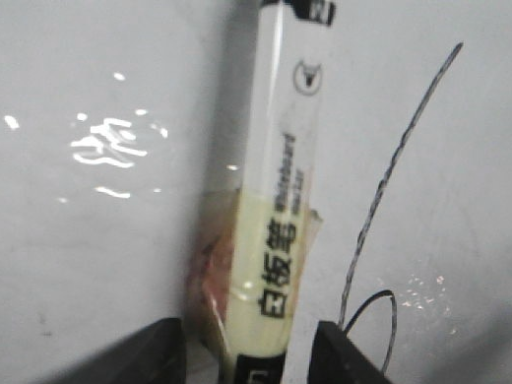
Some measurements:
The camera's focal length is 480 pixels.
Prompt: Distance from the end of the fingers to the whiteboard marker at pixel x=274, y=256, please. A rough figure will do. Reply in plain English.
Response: My estimate: 29 millimetres.

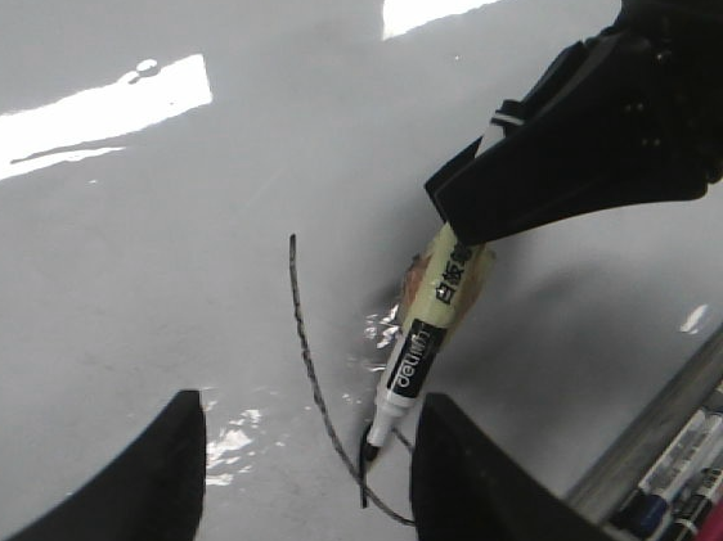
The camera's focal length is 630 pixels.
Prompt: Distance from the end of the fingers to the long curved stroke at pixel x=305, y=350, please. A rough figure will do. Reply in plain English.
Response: My estimate: 126 millimetres.

